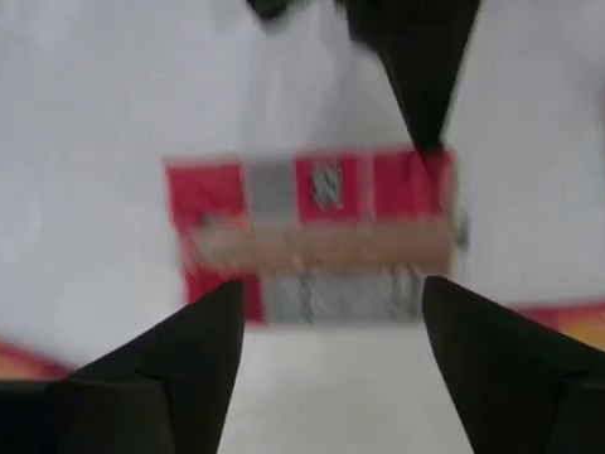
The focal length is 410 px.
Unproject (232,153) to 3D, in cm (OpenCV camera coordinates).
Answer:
(-5.3, -5.6, 31.0)

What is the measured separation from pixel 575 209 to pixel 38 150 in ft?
1.31

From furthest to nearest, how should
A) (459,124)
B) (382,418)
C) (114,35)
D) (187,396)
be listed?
(114,35) > (459,124) > (382,418) > (187,396)

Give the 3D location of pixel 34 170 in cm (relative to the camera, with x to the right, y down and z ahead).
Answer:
(-20.5, -4.3, 30.8)

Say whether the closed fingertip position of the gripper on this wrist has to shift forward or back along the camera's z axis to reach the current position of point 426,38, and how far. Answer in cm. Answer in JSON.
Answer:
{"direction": "forward", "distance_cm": 8.3}

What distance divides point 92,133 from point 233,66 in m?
0.13

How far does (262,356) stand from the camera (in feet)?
0.82

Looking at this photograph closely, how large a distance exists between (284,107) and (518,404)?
0.29 m

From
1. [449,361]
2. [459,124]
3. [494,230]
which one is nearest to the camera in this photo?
[449,361]

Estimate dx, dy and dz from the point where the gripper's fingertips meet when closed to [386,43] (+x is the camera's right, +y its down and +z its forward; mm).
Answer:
(31, -108, 86)

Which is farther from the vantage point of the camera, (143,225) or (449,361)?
(143,225)

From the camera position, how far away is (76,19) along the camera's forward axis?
1.230 ft

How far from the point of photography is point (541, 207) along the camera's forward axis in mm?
285

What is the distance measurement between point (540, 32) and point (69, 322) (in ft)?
1.43

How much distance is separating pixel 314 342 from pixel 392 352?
0.05 m

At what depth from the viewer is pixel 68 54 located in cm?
35.6

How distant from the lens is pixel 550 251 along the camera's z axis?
0.27 meters

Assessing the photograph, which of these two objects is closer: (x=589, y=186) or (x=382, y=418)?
(x=382, y=418)

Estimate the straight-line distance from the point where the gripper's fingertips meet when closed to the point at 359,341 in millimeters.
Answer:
154

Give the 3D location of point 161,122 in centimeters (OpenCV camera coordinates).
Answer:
(-11.2, -8.3, 32.4)

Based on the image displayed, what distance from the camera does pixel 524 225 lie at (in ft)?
0.92

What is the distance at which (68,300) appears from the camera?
0.27 m

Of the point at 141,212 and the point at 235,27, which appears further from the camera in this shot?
the point at 235,27

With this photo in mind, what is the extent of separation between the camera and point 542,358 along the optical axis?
0.06 metres

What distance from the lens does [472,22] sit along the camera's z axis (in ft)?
0.61

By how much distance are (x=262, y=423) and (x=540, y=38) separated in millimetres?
376

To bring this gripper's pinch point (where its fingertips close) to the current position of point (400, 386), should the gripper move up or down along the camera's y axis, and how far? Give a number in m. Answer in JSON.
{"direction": "down", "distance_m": 0.074}
